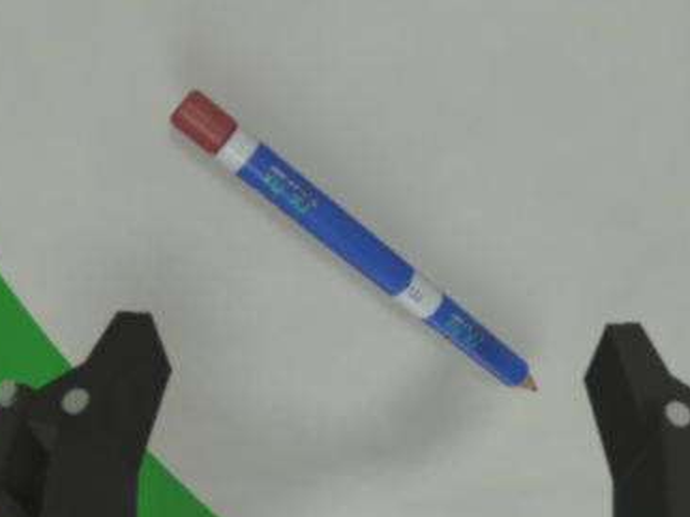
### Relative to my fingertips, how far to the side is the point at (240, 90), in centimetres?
Left 3.0 centimetres

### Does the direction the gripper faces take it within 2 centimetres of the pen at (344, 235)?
Yes

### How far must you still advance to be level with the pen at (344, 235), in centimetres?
3.2 centimetres

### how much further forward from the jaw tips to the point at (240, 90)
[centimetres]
4.2 centimetres

